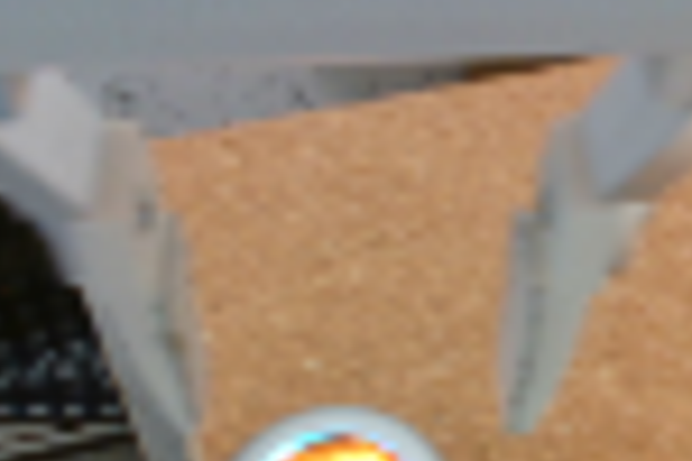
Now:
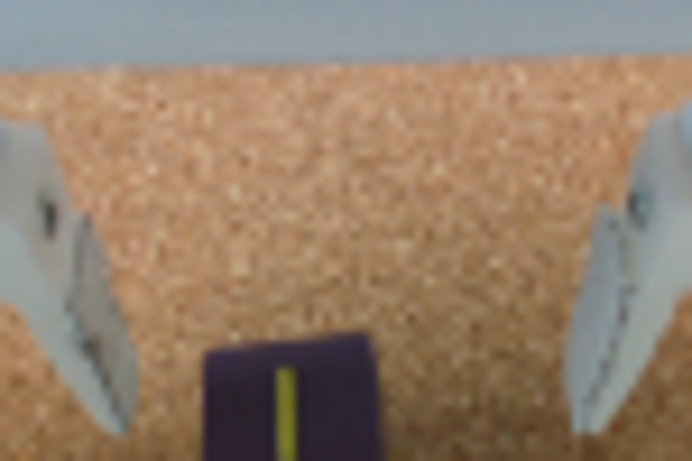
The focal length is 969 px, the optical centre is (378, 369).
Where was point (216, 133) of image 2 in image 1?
out of view
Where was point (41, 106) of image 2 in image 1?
[555, 408]
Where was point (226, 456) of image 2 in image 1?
out of view
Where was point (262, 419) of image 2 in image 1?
out of view
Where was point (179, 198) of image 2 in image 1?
out of view
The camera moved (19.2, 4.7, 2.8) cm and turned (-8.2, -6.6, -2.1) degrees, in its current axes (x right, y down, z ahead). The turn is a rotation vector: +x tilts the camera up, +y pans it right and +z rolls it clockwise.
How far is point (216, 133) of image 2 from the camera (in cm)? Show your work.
Same point in image 1: out of view, so can't triangulate
Depth ≈ 27.1 cm
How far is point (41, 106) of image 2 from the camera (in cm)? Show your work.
Same point in image 1: (555, 408)
Lens distortion: small
With the camera's turn undone = (555, 408) rotated by (8.2, 6.6, 2.1) degrees = (675, 277)
Disparity in x = 675 - 41 = 634 px
Pixels from centre = 675 - 378 = 297 px
Depth = (focal length * move right - pixels from centre * move ahead) / disparity = (969 * 19.2 - 297 * 2.8) / 634 = (18604.8 - 831.6) / 634 = 17773.2 / 634 = 28.0 cm
